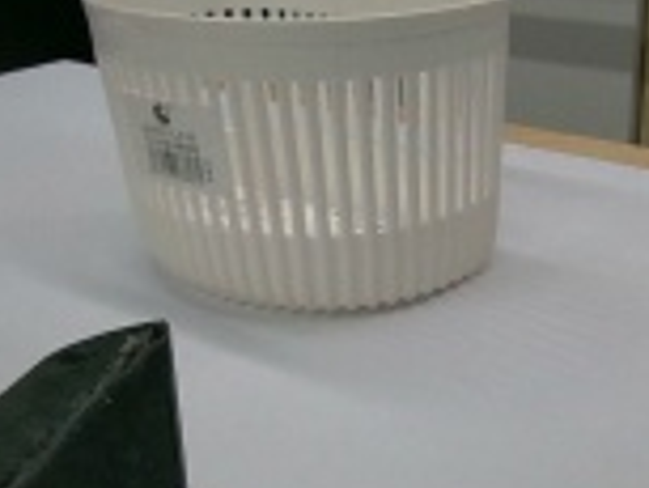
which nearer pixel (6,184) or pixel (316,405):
pixel (316,405)
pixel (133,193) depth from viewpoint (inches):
14
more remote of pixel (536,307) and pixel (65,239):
pixel (65,239)
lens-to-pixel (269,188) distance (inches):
12
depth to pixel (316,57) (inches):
11
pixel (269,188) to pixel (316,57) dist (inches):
2
